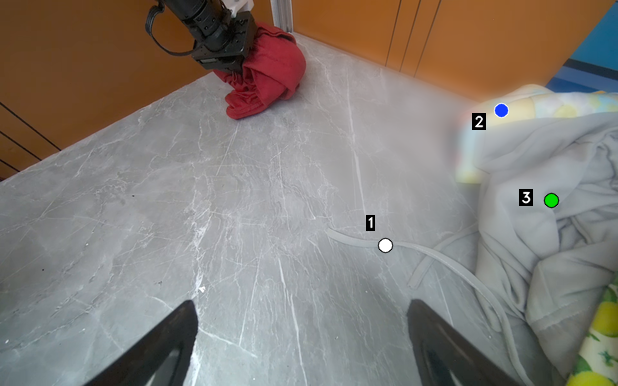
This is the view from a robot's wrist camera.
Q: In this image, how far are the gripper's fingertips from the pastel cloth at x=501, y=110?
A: About 32.7 centimeters
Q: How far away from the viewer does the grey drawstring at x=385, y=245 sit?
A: About 25.6 centimeters
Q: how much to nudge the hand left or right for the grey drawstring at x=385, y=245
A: Right by 10.1 centimeters
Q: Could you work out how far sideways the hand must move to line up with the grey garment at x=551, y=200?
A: Right by 23.9 centimeters
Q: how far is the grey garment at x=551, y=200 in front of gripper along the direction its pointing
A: About 11.4 centimeters
